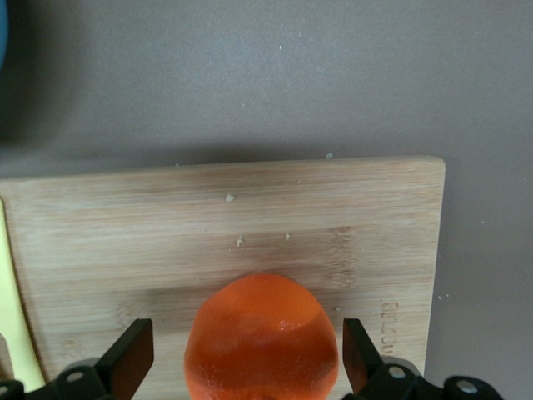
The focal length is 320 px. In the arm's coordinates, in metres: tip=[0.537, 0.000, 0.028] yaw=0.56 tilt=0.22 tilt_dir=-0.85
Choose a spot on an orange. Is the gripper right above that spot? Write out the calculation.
Orange: pixel (262, 337)
Going straight down, the gripper lands at: (248, 325)
Error right in the image ≈ 0.007 m
Error up in the image ≈ 0.015 m (measured in the arm's xy plane; from this camera angle, the point appears below the landing spot)
Image right, in the arm's axes = (cos(yaw), sin(yaw)) = (cos(0.56), sin(0.56)) = (0.847, 0.531)
Image up, in the arm's axes = (-sin(yaw), cos(yaw)) = (-0.531, 0.847)
Move = error right * image right + error up * image up = 0.007 * (0.847, 0.531) + 0.015 * (-0.531, 0.847) = (-0.002, 0.016) m
New position = tip + move = (0.537, 0.000) + (-0.002, 0.016) = (0.535, 0.016) m
Distance to move = sqrt((-0.002)^2 + 0.016^2) = 0.016 m
Lined up (within 0.02 m)? 0.016 < 0.02, so yes
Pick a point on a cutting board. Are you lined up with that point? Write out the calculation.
Cutting board: pixel (249, 225)
Going straight down, the gripper lands at: (248, 325)
Error right in the image ≈ 0.002 m
Error up in the image ≈ 0.046 m
Image right, in the arm's axes = (cos(yaw), sin(yaw)) = (cos(0.56), sin(0.56)) = (0.847, 0.531)
Image up, in the arm's axes = (-sin(yaw), cos(yaw)) = (-0.531, 0.847)
Move = error right * image right + error up * image up = 0.002 * (0.847, 0.531) + 0.046 * (-0.531, 0.847) = (-0.023, 0.040) m
New position = tip + move = (0.537, 0.000) + (-0.023, 0.040) = (0.514, 0.040) m
Distance to move = sqrt((-0.023)^2 + 0.040^2) = 0.046 m
Lined up (within 0.02 m)? 0.046 >= 0.02, so no
